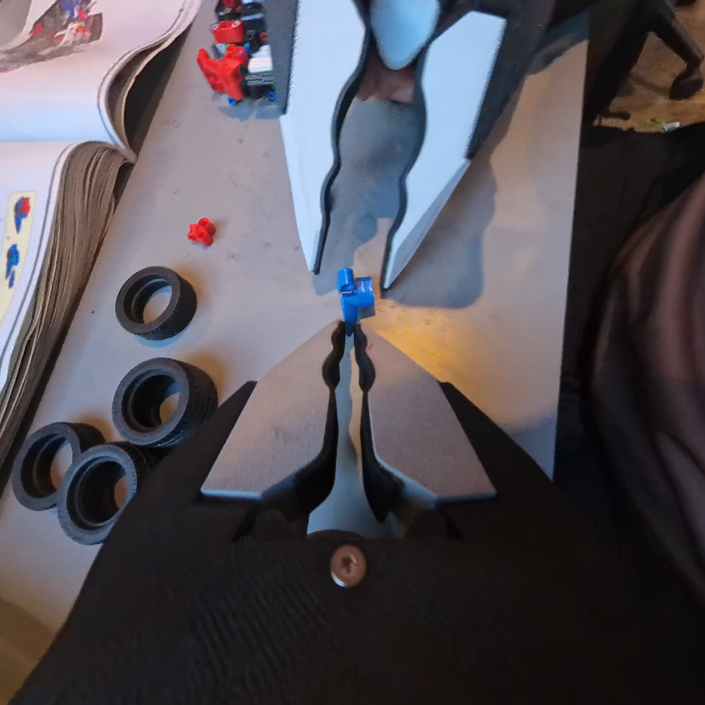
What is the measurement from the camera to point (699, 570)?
0.151 meters

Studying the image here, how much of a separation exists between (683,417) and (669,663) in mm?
141

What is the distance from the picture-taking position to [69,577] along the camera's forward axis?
150 mm

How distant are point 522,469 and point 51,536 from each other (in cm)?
22.6

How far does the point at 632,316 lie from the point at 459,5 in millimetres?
173

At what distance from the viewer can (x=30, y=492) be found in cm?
15.3

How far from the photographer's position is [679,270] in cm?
15.3

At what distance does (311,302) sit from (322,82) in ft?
0.305

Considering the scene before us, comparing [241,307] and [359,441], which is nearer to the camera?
[359,441]

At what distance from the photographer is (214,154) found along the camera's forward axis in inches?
8.47

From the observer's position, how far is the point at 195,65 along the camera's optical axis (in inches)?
9.70

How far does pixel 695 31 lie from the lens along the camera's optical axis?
3.135 feet

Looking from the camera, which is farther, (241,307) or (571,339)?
(571,339)

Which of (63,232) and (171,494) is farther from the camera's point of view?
(63,232)

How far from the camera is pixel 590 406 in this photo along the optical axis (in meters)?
0.200

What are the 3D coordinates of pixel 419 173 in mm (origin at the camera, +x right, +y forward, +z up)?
(28, 126, 74)

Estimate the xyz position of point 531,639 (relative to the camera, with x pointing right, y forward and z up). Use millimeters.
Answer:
(25, 42, -40)
